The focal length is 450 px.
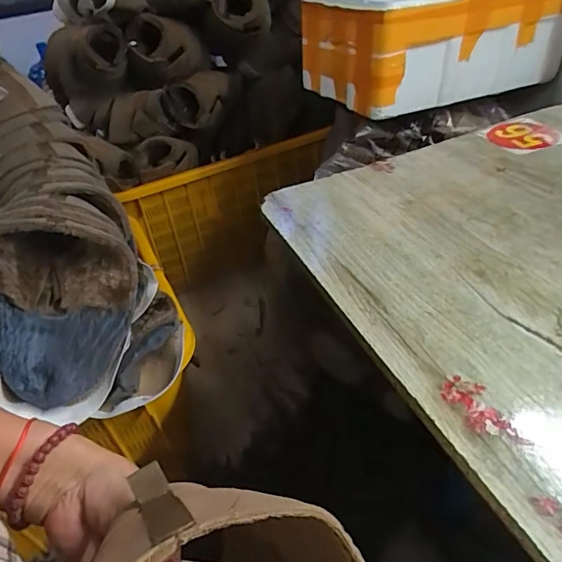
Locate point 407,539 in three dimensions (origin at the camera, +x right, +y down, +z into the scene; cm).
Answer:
(23.2, 47.5, 83.9)

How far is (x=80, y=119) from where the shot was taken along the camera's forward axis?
3.466 ft

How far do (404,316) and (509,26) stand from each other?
617mm

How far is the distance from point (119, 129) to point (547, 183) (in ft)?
2.967

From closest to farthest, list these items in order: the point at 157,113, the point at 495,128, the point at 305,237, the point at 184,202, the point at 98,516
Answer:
the point at 98,516 → the point at 305,237 → the point at 495,128 → the point at 157,113 → the point at 184,202

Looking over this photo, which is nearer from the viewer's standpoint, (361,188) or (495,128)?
(361,188)

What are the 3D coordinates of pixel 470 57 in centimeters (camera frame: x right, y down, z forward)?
(31.8, -37.7, 75.9)

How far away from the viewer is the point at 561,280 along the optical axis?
46.7cm

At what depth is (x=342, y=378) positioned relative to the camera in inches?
39.05

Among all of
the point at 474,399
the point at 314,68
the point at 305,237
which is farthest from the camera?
the point at 314,68

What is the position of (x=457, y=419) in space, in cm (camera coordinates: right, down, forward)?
(13.6, 10.7, 35.3)

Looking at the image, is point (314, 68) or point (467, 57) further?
point (314, 68)

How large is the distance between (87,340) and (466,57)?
740mm

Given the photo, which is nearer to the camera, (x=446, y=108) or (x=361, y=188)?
(x=361, y=188)

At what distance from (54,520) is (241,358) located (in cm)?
83.5

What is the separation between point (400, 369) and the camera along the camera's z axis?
39.1 cm

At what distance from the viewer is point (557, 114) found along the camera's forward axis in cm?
80.7

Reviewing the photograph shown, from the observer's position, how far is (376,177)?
2.207 ft

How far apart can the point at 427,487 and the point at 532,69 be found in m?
0.803

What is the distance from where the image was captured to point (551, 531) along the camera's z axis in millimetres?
289

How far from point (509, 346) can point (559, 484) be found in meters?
0.125

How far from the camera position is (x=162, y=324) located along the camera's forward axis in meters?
0.630

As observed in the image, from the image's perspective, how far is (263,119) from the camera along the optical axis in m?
1.186
